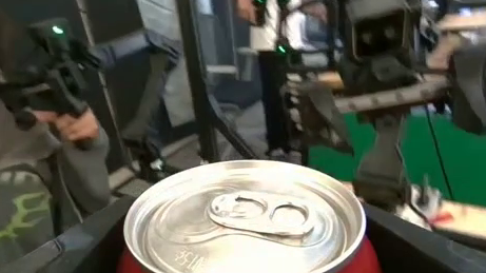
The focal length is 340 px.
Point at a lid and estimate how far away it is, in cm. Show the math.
Pixel: (244, 229)
Endpoints: (124, 229), (364, 229)
Span in pixels = 364 - 124 = 240 px
True span ~ 5.5 cm
Distance from the camera = focal length * true span / span in pixels = 340 * 5.5 / 240 = 7.8 cm
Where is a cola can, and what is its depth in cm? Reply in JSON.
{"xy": [249, 272], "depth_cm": 6.9}
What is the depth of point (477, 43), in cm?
29.2
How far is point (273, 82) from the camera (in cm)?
204.9
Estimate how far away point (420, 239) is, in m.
0.075
